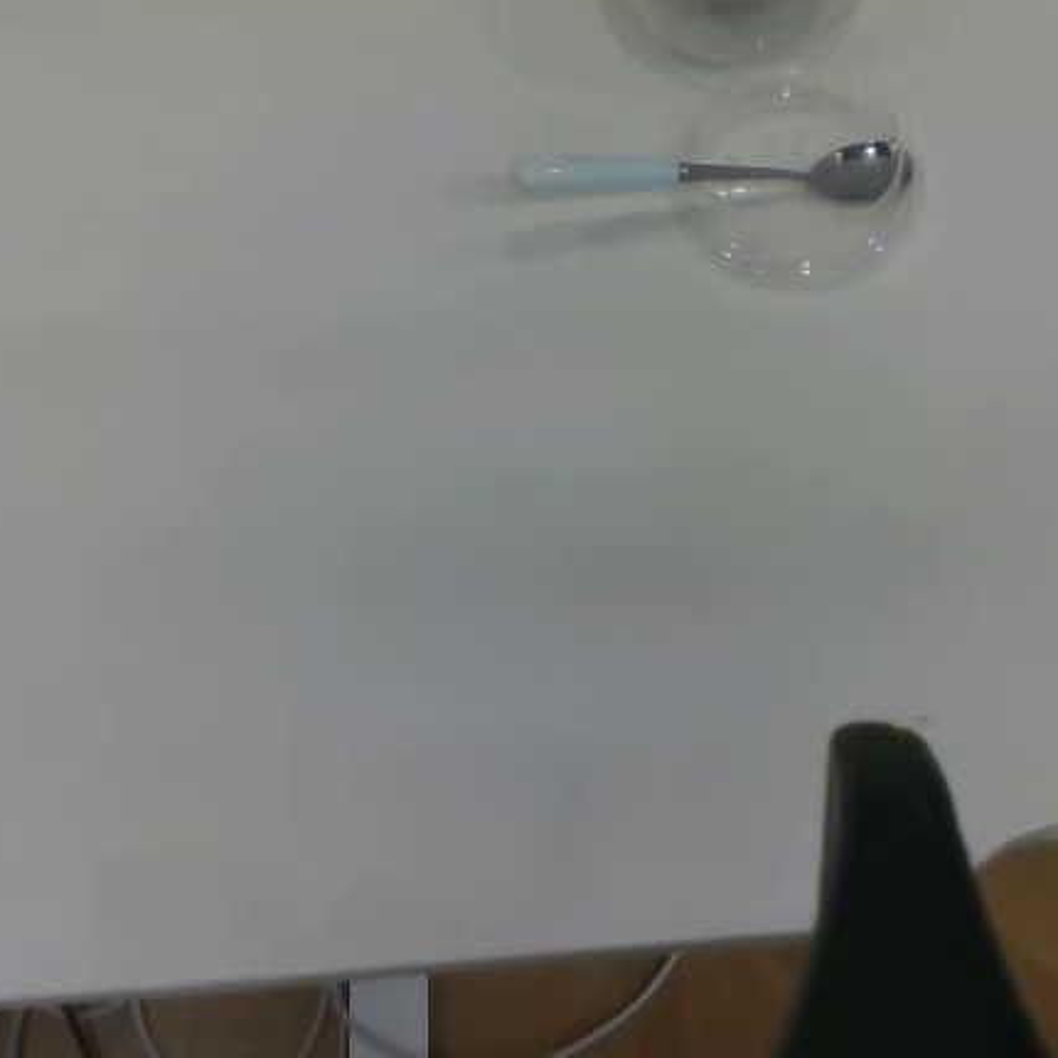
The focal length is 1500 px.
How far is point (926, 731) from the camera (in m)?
0.470
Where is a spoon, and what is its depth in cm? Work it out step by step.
Location: (862, 171)
Opposite edges: (513, 171), (896, 171)
Size in pixels = 896 - 513 = 383 px
True size: about 14.3 cm
Distance = focal length * true size / size in pixels = 1500 * 14.3 / 383 = 56.0 cm
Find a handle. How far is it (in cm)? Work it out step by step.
Location: (544, 173)
Opposite edges: (513, 174), (677, 174)
Size in pixels = 677 - 513 = 164 px
True size: about 6.2 cm
Distance = focal length * true size / size in pixels = 1500 * 6.2 / 164 = 56.7 cm
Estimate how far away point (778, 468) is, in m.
0.510
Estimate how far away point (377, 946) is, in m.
0.446
